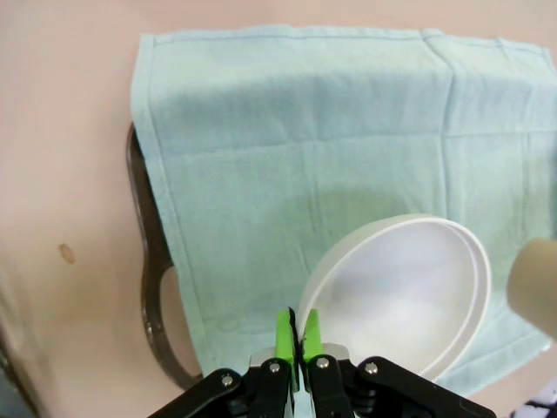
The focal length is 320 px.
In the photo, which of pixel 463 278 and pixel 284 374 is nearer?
pixel 284 374

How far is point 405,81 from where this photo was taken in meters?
0.186

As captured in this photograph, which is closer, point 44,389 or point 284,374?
point 284,374

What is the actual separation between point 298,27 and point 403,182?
0.128 meters

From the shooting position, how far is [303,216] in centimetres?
20.0

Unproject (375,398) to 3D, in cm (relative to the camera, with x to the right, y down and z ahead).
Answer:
(3.4, 6.0, 8.9)

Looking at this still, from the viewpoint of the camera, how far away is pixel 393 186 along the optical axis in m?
0.207

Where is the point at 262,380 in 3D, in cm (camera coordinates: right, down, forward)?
(-0.4, 5.4, 9.4)

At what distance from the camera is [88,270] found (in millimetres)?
181

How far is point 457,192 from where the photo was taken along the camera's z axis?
217 mm

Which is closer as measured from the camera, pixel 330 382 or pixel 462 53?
pixel 330 382

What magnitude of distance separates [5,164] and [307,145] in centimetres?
20.1

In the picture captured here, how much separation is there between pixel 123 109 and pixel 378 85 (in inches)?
6.27

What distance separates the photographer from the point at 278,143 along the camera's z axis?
0.612 feet

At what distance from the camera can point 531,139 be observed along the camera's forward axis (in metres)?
0.226

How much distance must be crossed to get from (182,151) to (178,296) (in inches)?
3.65

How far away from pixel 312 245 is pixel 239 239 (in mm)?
47

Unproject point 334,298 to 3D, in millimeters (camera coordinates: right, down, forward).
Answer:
(32, 43, 159)

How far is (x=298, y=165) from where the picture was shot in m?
0.193

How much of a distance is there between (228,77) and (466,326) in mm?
205

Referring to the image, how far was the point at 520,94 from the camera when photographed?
20.9cm
